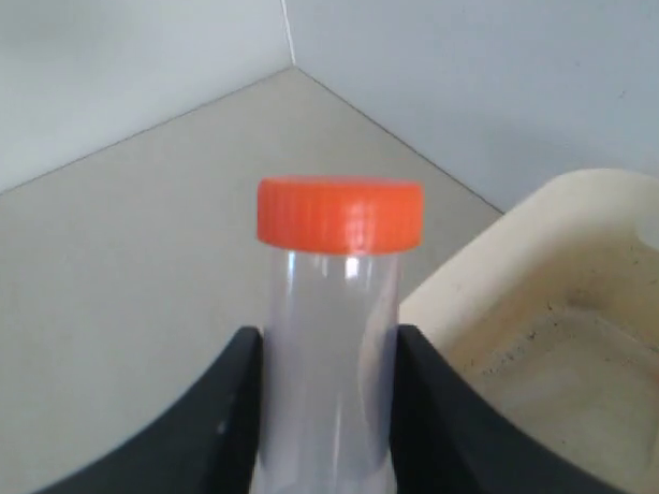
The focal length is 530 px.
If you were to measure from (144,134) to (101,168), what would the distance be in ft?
0.25

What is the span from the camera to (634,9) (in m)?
0.32

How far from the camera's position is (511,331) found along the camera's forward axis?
438 millimetres

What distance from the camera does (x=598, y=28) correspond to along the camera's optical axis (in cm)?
35.0

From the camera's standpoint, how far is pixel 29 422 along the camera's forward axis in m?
0.45

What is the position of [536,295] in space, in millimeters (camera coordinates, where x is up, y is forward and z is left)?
(-39, 432, -167)

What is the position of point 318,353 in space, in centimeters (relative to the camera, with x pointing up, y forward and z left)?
(-2.2, 11.1, 0.2)

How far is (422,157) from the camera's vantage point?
0.61m

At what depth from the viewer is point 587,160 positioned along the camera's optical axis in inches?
16.30

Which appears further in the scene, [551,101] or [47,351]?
[47,351]

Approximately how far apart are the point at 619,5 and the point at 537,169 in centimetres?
15.8

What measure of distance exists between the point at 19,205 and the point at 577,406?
2.097ft

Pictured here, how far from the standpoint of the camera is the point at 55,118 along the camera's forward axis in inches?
25.14

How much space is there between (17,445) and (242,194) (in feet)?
1.04

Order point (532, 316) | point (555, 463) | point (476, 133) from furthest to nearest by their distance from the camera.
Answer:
point (476, 133) → point (532, 316) → point (555, 463)

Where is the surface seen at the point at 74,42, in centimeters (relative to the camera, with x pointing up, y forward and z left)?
(23.2, 59.4, 28.8)

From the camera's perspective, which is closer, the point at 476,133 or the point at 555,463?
the point at 555,463

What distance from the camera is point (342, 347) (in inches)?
4.40

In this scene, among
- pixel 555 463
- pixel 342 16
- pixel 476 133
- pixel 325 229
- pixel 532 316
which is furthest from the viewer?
pixel 342 16

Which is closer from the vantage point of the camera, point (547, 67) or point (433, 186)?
point (547, 67)

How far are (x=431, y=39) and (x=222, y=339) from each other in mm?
341

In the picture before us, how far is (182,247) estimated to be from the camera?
0.57 metres

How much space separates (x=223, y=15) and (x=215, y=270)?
1.144ft
